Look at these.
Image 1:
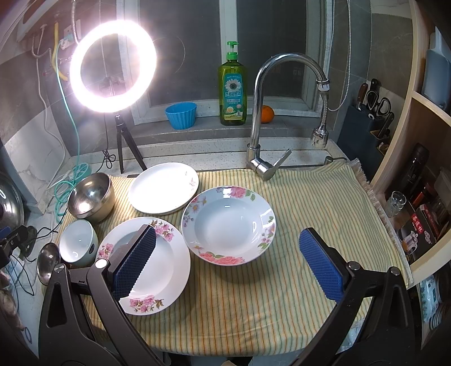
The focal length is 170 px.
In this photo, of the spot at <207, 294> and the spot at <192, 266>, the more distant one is the spot at <192, 266>.
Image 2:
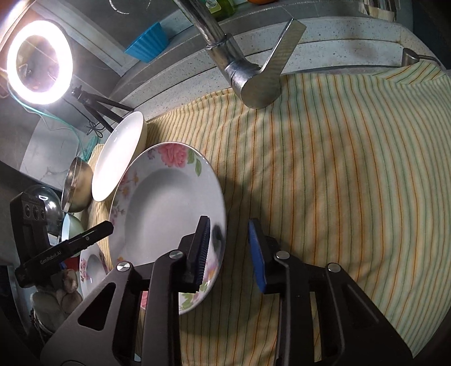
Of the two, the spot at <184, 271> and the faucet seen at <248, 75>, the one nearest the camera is the spot at <184, 271>.
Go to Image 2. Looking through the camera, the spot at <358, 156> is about 4.4 inches away.
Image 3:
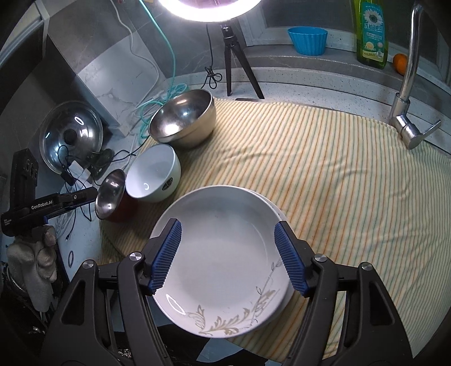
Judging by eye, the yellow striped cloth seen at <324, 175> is 8.8 inches from the camera.
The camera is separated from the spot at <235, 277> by 6.9 inches.
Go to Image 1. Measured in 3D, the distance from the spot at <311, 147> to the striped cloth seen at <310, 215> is 13.5 inches.
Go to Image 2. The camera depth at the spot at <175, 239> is 6.6 inches.
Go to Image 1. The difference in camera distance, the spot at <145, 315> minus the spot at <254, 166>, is -10.3 inches.
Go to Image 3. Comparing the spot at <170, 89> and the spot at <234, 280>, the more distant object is the spot at <170, 89>.
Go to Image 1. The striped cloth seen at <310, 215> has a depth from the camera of 14.0 inches.
